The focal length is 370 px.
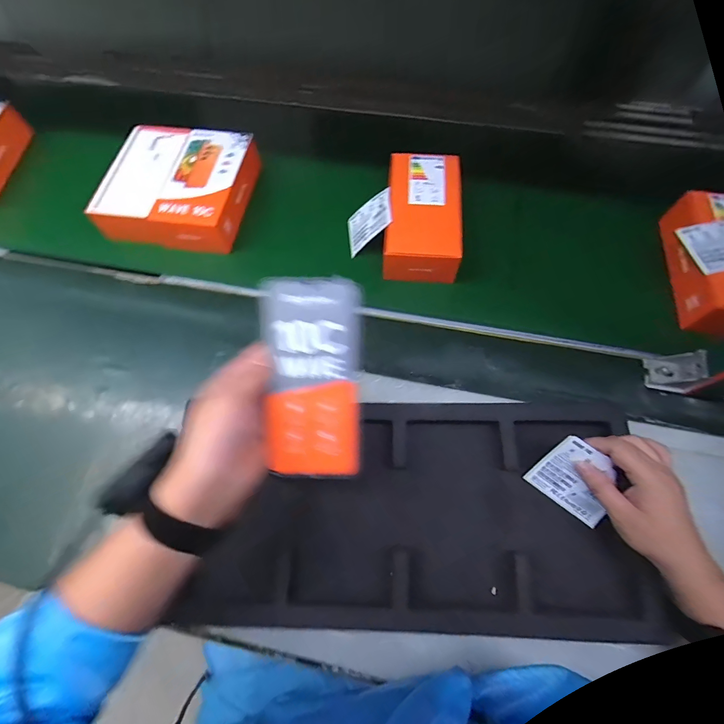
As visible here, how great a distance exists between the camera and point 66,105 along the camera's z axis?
56.57 inches

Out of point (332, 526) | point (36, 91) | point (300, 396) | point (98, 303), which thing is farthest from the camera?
point (36, 91)

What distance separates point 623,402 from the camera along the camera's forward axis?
16.57 inches

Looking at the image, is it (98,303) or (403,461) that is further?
(98,303)

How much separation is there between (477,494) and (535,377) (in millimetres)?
160

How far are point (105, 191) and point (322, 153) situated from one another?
1268mm

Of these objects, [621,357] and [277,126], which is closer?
[621,357]

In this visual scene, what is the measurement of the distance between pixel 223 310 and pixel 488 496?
0.402 m

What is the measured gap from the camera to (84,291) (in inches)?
20.63

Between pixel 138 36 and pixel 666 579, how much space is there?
1.980 meters

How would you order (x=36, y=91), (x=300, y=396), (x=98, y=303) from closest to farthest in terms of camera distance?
(x=300, y=396) < (x=98, y=303) < (x=36, y=91)

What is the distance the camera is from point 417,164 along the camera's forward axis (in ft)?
1.783

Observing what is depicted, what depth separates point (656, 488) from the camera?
33.2 centimetres

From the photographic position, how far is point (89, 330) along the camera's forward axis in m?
0.500

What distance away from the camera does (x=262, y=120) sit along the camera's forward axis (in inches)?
63.59

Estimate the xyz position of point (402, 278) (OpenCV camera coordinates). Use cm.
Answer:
(5.6, -11.5, 51.1)

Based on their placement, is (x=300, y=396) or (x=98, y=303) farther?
(x=98, y=303)

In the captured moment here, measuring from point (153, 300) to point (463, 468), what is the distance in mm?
461

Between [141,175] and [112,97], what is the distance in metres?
1.325

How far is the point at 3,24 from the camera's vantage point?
4.173ft

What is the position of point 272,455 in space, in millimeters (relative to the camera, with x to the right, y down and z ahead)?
(-78, 82, 323)

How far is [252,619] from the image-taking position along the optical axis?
35.6 centimetres

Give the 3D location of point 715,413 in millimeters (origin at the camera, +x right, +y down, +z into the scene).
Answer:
(387, 56, 405)
